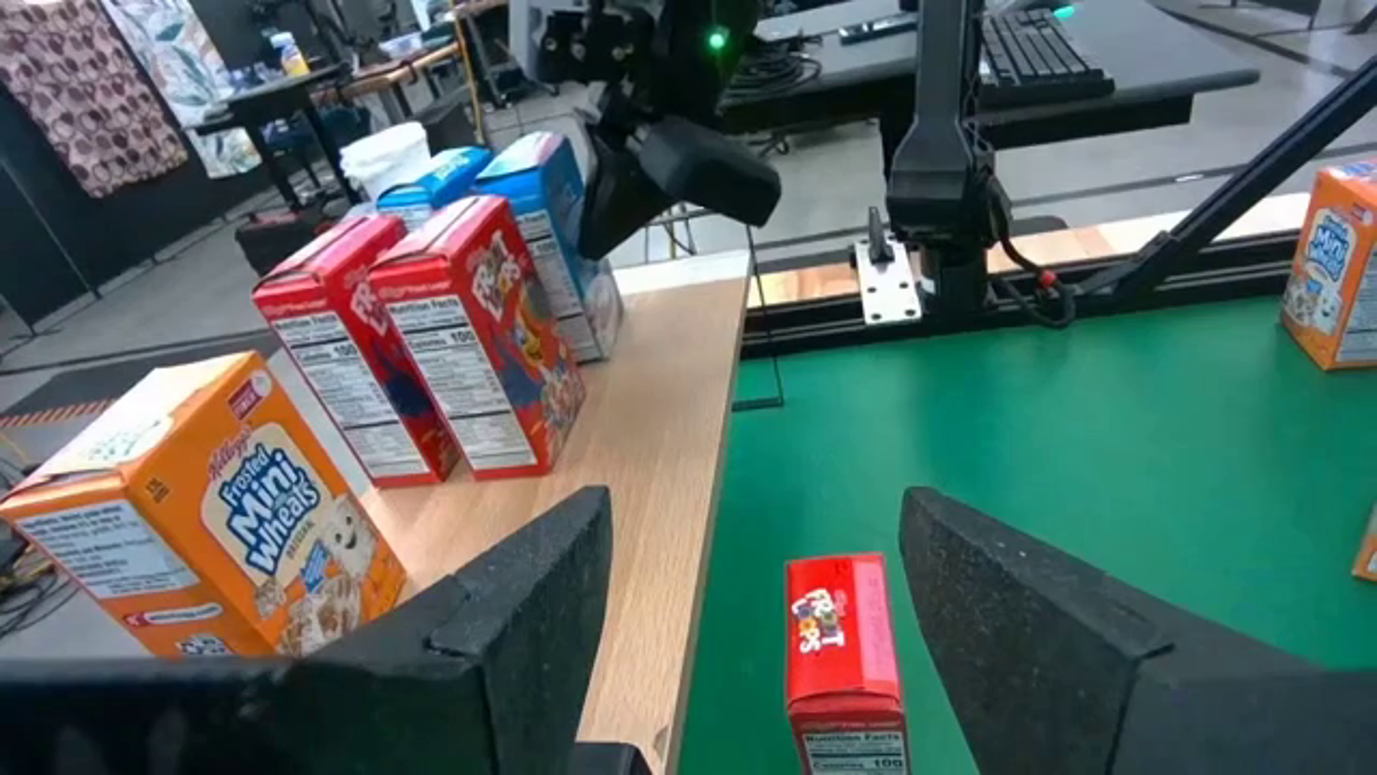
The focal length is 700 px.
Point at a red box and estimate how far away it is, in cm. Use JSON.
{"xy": [313, 298], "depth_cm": 30.4}
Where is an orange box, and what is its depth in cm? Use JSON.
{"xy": [1330, 289], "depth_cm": 46.7}
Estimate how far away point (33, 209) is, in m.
4.10
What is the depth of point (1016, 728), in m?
0.07
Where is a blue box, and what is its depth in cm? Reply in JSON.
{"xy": [532, 175], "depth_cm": 36.5}
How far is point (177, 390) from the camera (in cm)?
22.8
